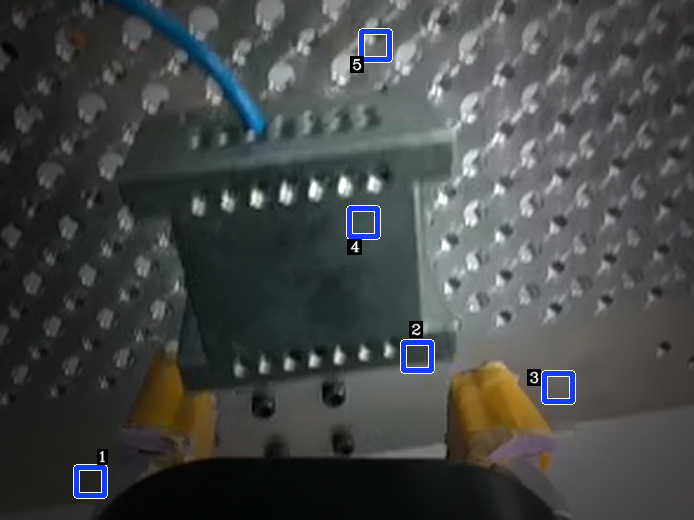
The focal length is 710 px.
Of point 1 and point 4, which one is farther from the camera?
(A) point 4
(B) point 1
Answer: (B) point 1
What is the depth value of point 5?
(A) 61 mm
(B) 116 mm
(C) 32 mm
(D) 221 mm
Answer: (D) 221 mm
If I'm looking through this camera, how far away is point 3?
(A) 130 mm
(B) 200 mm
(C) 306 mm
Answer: (C) 306 mm
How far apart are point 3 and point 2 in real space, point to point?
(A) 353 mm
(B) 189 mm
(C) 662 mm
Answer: (B) 189 mm
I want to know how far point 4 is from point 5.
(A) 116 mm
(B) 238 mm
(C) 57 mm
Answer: (A) 116 mm
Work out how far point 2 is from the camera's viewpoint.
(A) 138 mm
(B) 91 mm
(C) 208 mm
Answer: (A) 138 mm
